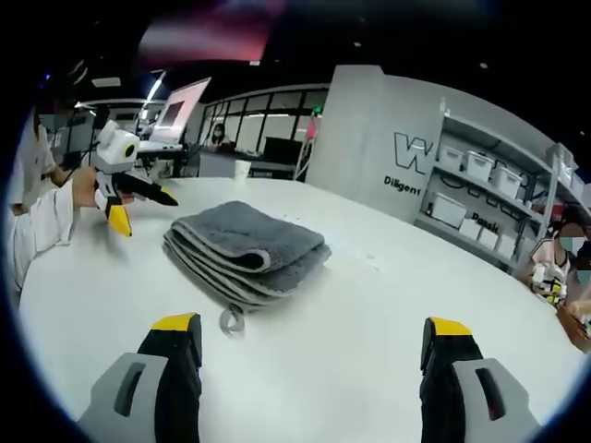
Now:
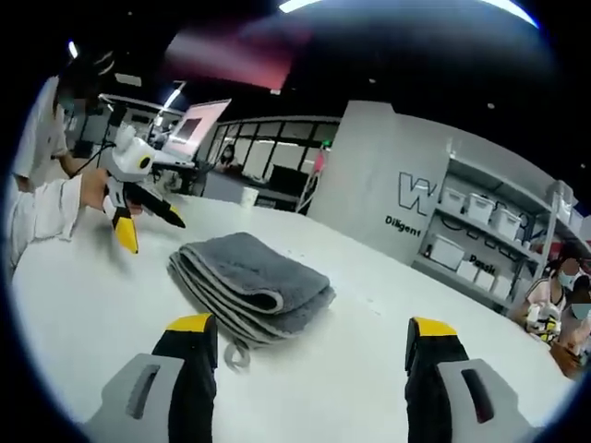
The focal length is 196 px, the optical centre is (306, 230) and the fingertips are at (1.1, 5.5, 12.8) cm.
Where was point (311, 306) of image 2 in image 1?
[304, 264]
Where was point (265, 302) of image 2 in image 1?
[253, 262]
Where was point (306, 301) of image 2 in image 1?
[297, 258]
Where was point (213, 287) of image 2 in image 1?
[205, 255]
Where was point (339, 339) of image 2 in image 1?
[337, 296]
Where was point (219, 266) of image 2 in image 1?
[209, 234]
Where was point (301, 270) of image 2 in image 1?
[292, 229]
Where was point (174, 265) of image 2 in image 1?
[168, 242]
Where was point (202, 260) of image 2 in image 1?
[193, 232]
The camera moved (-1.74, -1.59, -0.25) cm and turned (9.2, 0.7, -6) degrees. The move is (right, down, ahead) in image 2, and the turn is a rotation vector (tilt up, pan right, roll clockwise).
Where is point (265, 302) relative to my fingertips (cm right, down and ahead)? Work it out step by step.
In image 1: (253, 262)
Lens distortion: too large to triangulate
Depth by eye ≈ 17.7 cm
Right of the camera ≈ -4.0 cm
Down from the camera ≈ 7.0 cm
Offset = (right, down, depth) - fingertips = (-4.0, 7.0, 17.7) - (1.1, 5.5, 12.8) = (-5.1, 1.5, 4.9) cm
Between the fingers? no
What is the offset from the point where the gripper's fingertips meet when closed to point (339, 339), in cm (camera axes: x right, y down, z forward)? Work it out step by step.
In image 1: (337, 296)
Lens distortion: too large to triangulate
Depth by eye ≈ 23.1 cm
Right of the camera ≈ 4.4 cm
Down from the camera ≈ 14.6 cm
Offset = (right, down, depth) - fingertips = (4.4, 14.6, 23.1) - (1.1, 5.5, 12.8) = (3.3, 9.1, 10.3) cm
Between the fingers? no
